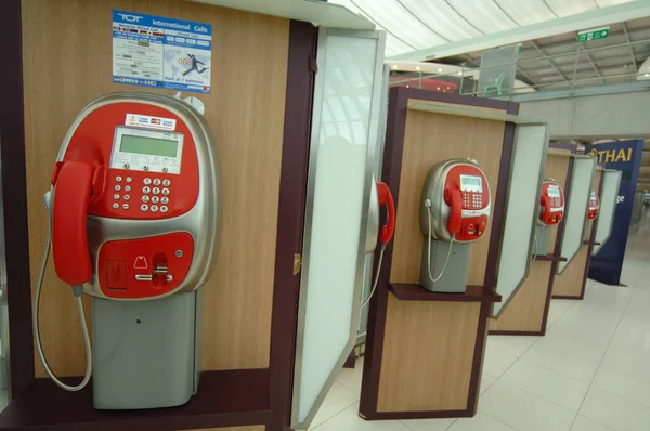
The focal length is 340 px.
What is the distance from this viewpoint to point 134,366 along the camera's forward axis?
2.89ft

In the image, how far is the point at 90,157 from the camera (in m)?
0.75

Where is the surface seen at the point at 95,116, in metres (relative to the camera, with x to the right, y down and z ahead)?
(-0.52, -0.23, 0.79)

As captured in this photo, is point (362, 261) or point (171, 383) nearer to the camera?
point (171, 383)

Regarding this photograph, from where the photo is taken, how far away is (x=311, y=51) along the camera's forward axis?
1083mm

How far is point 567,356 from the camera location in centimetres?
358

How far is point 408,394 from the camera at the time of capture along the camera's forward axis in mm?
2395

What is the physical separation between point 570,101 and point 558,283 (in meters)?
3.22

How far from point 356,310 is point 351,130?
0.70 metres

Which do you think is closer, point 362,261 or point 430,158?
point 362,261

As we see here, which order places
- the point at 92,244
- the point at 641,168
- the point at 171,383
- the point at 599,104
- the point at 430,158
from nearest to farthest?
the point at 92,244, the point at 171,383, the point at 430,158, the point at 599,104, the point at 641,168

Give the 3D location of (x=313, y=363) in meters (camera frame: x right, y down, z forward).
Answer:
(-0.05, 0.60, 1.40)

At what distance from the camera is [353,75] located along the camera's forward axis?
120cm

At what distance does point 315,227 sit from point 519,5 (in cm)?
915

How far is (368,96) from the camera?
1.21 metres

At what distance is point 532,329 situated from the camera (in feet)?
13.3

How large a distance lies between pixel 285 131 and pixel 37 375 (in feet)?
3.36

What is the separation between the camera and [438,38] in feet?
33.1

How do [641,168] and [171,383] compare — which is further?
[641,168]

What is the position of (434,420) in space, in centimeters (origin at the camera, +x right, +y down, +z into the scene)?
(77, 145, 243)

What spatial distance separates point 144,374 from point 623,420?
134 inches

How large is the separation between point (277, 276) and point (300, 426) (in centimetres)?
70

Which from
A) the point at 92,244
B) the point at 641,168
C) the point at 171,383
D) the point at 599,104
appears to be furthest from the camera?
the point at 641,168
